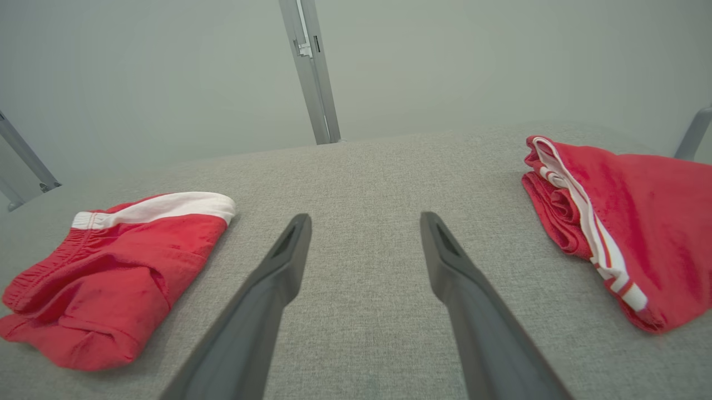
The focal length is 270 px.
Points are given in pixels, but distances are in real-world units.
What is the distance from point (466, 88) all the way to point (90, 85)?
3.308 ft

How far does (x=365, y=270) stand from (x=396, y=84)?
1.922 feet

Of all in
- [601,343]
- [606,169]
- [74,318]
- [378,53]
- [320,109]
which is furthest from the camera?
[320,109]

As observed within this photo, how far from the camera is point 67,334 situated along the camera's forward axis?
0.570 feet

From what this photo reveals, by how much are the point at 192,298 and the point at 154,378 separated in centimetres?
5.9

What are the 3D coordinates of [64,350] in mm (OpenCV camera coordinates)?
(-188, 99, 165)

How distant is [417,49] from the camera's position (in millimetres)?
635

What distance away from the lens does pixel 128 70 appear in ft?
2.271

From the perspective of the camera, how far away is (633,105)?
2.166ft

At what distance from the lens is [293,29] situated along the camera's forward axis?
62.1 centimetres

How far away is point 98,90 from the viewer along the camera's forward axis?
0.726 meters

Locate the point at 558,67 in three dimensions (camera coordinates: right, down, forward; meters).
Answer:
(0.479, -0.311, 0.631)

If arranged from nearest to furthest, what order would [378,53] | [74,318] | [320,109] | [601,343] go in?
[601,343] < [74,318] < [378,53] < [320,109]

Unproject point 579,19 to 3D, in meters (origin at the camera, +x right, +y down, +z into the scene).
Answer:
(0.492, -0.393, 0.574)

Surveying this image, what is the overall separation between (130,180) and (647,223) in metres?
0.648

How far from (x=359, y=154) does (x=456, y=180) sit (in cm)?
15.0

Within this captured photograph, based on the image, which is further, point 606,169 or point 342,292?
point 606,169

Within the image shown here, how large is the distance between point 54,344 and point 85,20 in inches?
33.16

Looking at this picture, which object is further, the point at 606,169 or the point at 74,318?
the point at 606,169

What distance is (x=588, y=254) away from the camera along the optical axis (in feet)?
0.625

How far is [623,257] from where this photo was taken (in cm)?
17.5

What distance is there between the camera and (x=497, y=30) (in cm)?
60.1
